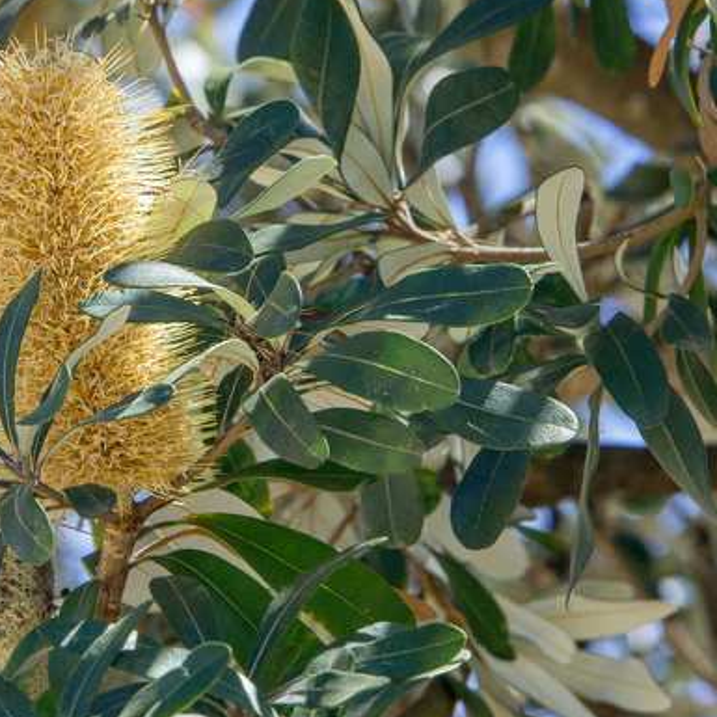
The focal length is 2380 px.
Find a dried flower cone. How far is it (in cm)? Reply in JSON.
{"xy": [73, 229], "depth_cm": 68.5}
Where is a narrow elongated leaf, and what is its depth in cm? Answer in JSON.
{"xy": [300, 555], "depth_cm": 71.8}
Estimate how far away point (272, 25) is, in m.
0.920
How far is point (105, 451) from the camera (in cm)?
68.9
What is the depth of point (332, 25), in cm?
74.7
